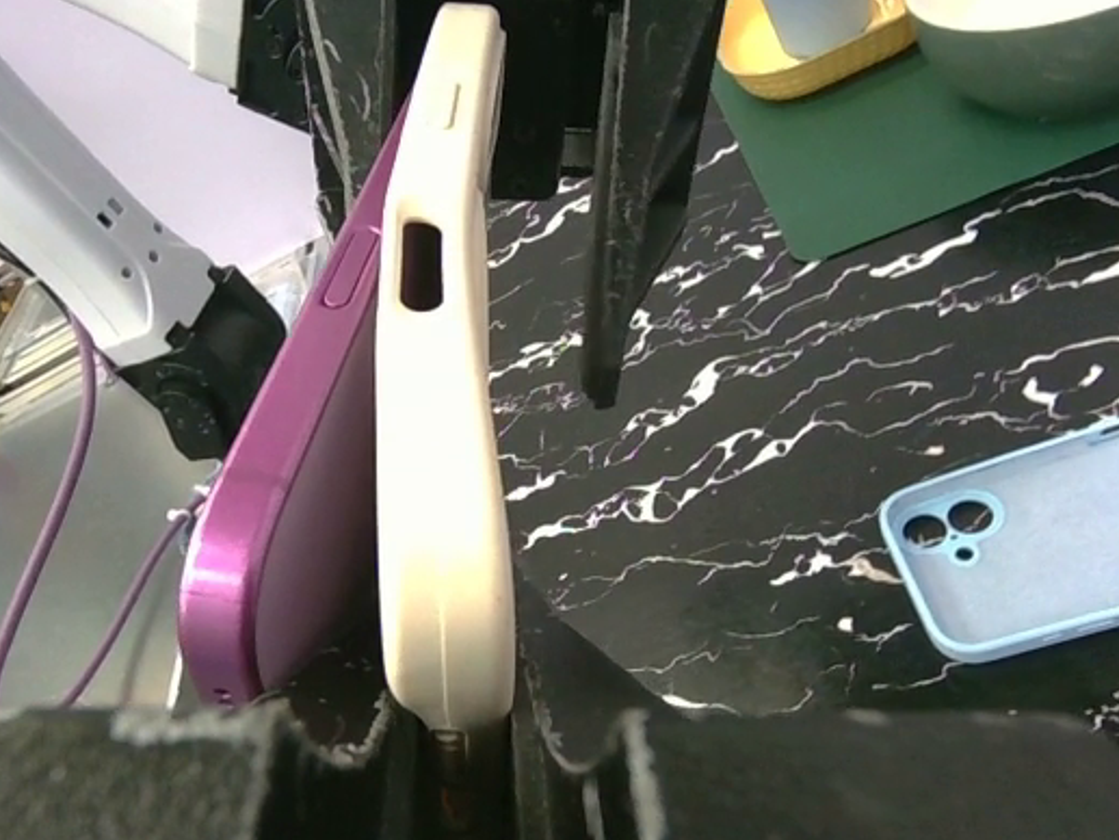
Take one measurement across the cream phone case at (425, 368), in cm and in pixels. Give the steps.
Actual size ≈ 1.2 cm
Endpoints: (376, 369), (487, 367)
Apparent size = √((487 - 376)² + (369 - 367)²) = 111 px
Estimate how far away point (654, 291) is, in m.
0.520
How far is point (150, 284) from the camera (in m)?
0.432
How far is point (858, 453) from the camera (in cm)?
38.1
